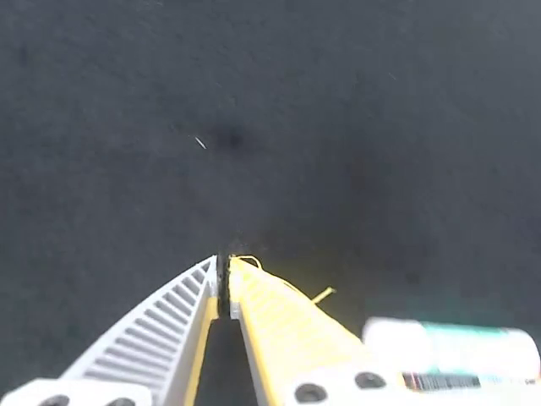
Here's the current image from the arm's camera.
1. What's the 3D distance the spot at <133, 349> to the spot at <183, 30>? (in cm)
16.2
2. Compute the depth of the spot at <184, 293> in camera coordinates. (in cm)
10.9
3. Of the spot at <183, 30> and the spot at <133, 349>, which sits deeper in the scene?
spot at <183, 30>
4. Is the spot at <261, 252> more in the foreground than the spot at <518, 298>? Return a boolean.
True
